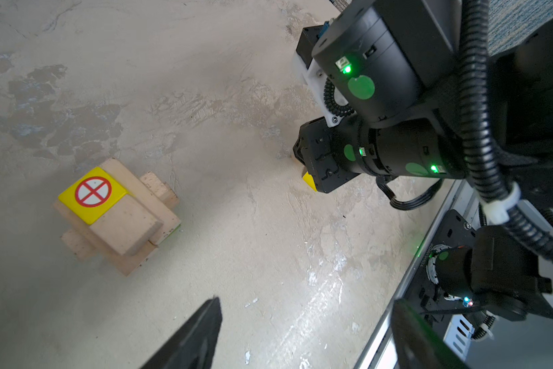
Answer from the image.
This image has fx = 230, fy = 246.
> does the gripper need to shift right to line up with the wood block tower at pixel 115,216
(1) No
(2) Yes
(1)
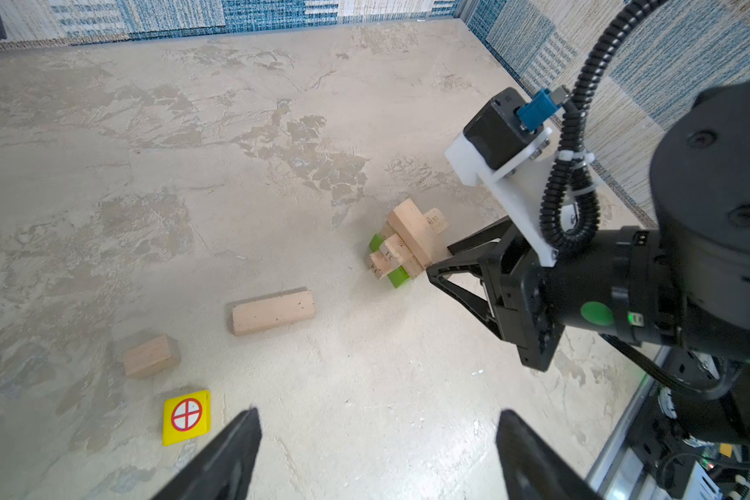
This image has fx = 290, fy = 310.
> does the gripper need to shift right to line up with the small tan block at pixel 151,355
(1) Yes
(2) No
(2)
